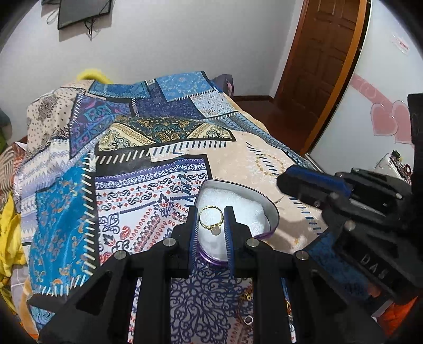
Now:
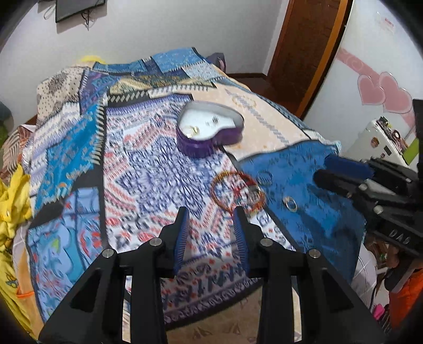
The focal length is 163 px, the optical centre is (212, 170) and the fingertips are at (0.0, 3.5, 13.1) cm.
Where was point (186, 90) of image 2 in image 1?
[199, 148]
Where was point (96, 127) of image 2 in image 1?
[84, 207]
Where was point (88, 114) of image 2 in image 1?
[72, 185]
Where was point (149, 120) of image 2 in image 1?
[152, 204]
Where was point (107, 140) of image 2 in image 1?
[101, 232]
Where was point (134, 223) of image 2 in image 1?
out of view
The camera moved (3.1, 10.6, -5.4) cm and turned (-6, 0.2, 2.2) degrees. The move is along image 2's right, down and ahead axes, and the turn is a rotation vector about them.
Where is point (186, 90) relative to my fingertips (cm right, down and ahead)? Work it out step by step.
In image 1: (199, 148)
Lens distortion: too large to triangulate
Estimated depth: about 30.4 cm
Right of the camera: about -5.2 cm
Down from the camera: about -16.5 cm
From the fingertips = (right, down, depth) - fingertips = (-5.2, -16.5, 30.4) - (0.0, 3.5, 13.1) = (-5.2, -20.0, 17.3) cm
Would the fingertips close on that exact spot? no
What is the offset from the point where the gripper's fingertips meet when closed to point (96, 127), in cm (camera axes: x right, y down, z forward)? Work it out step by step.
In image 1: (84, 207)
Lens distortion: too large to triangulate
Estimated depth: about 21.2 cm
Right of the camera: about -19.0 cm
Down from the camera: about -7.0 cm
From the fingertips = (right, down, depth) - fingertips = (-19.0, -7.0, 21.2) - (0.0, 3.5, 13.1) = (-19.0, -10.5, 8.1) cm
Would the fingertips close on that exact spot? no
